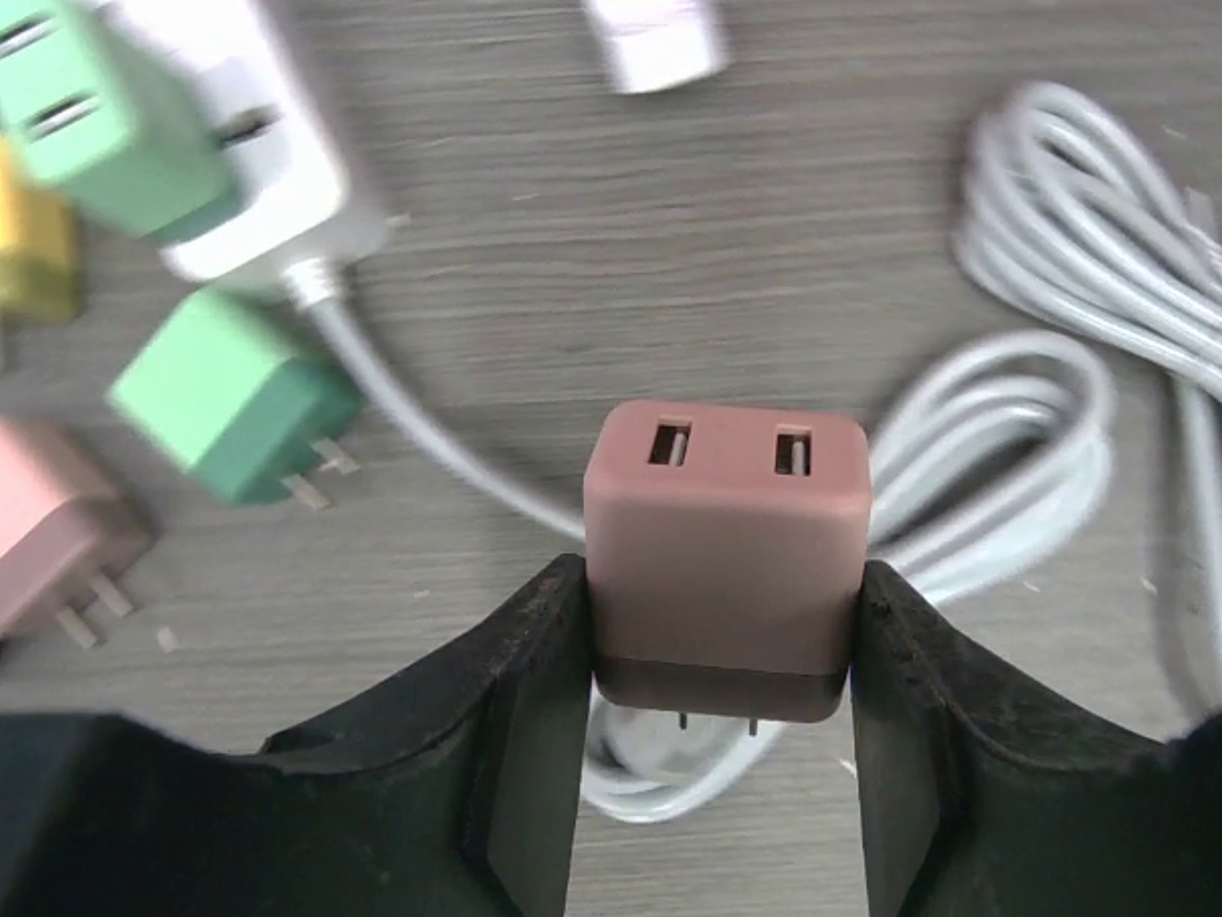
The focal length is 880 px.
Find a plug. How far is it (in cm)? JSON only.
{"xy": [726, 487], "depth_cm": 11.7}
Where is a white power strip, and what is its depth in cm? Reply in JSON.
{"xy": [316, 215], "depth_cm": 21.9}
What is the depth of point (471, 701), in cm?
8.6
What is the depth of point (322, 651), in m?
0.250
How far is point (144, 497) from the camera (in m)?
0.249
